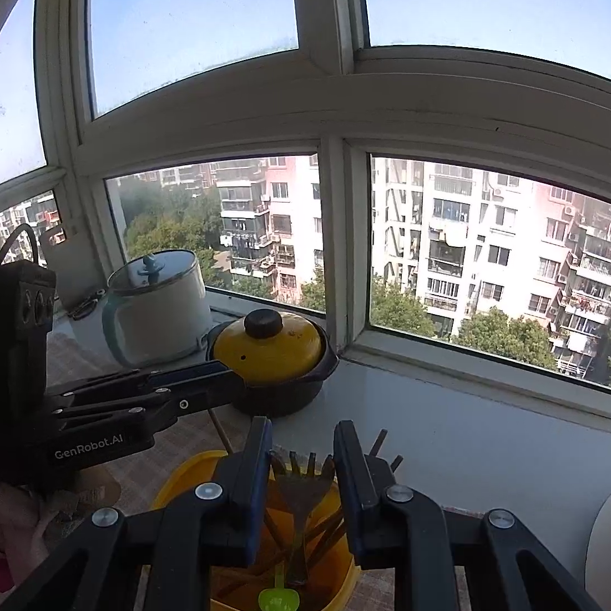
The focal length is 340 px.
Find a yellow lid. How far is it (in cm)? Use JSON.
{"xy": [268, 346], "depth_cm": 42.7}
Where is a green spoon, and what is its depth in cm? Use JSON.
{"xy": [278, 602], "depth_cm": 15.8}
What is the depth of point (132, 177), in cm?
67.6
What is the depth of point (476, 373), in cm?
47.1
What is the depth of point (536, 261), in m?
0.37
